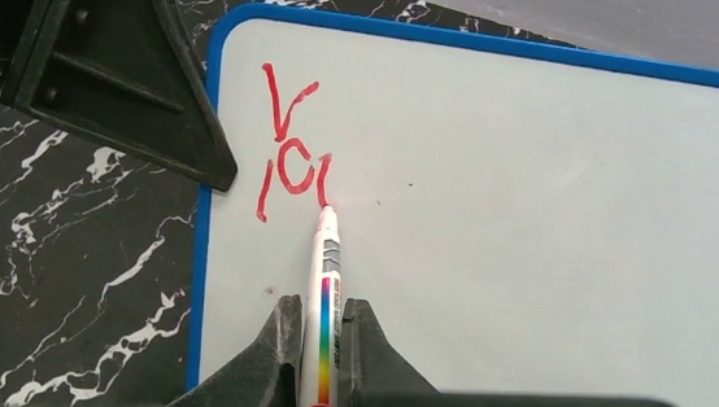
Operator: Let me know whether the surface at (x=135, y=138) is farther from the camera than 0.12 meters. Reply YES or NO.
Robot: YES
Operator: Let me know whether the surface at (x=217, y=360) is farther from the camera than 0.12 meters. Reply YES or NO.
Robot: YES
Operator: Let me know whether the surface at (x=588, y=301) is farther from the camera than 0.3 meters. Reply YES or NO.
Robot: NO
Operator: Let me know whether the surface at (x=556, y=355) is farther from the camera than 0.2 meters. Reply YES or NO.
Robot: YES
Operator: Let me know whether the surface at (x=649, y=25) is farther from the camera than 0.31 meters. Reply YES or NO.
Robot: YES
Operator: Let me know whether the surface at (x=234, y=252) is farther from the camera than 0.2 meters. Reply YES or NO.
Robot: YES
